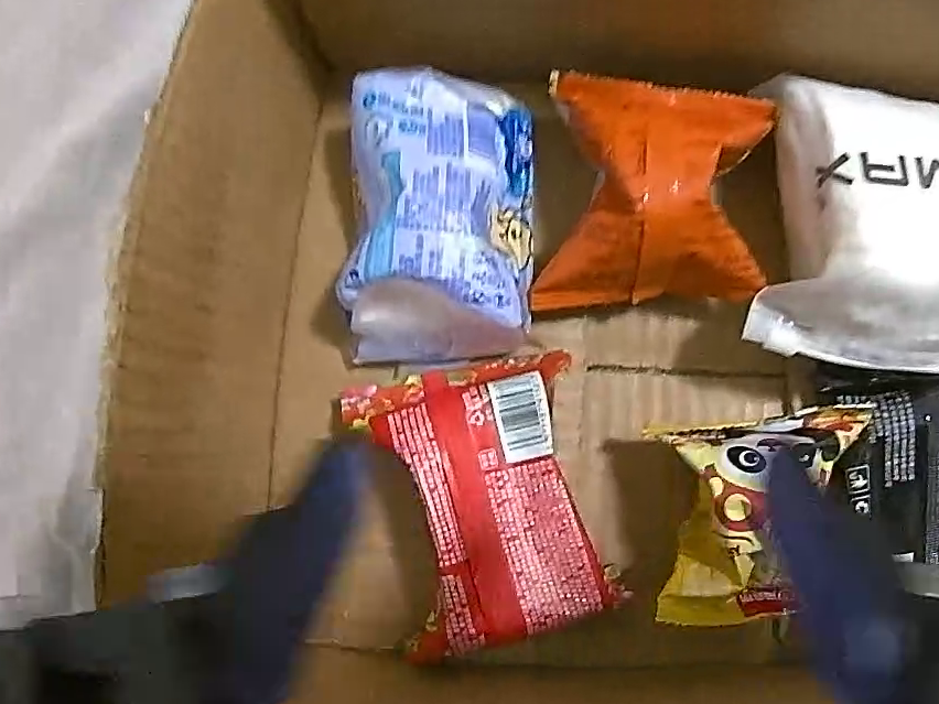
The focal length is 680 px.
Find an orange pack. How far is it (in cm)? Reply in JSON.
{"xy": [653, 191], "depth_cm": 21.8}
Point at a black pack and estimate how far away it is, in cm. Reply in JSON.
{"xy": [928, 477], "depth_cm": 22.3}
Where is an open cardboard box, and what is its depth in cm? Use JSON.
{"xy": [201, 224], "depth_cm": 18.5}
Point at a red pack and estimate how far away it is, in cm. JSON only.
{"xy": [504, 499], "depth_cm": 21.4}
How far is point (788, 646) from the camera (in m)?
0.231
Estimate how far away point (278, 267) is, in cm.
24.3
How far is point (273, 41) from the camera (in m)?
0.219
